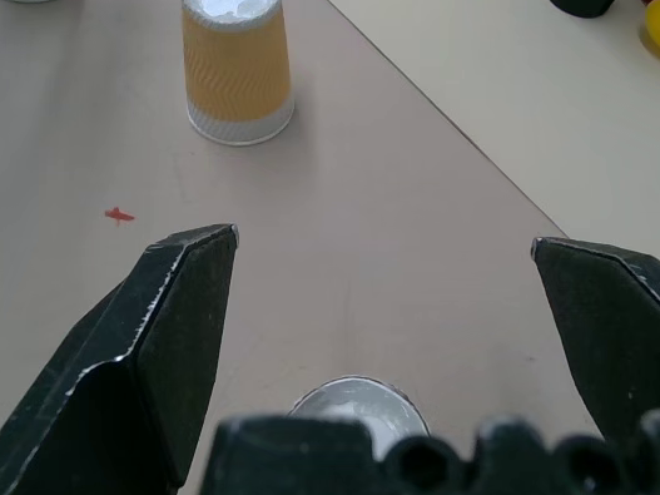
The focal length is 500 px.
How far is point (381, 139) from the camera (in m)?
0.334
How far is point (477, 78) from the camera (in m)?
0.381
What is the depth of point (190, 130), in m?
0.314
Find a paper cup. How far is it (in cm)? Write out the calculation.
Position in the image: (241, 103)
Edge pixels: (184, 59), (285, 49)
Size in pixels = sqrt((285 - 184)**2 + (59 - 49)**2) = 101 px
Actual size ~ 5.7 cm
Distance = focal length * actual size / size in pixels = 500 * 5.7 / 101 = 28.2 cm
